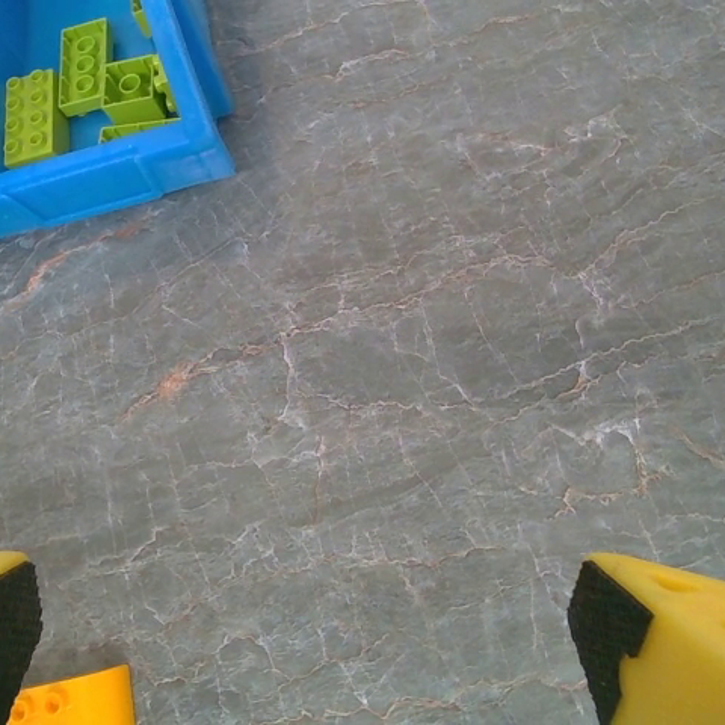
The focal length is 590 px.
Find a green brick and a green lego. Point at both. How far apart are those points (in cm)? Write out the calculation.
Green brick: at (133, 101), depth ≈ 33.4 cm
Green lego: at (35, 127), depth ≈ 34.7 cm
Gap across the image ≈ 6.3 cm
Depth gap = 34.7 - 33.4 = 1.3 cm
Total distance = √(gap across the image² + depth gap²) = √(6.3² + 1.3²) = 6.4 cm
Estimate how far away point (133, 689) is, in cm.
26.1
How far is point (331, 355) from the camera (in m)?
0.290
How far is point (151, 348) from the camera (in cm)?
31.2
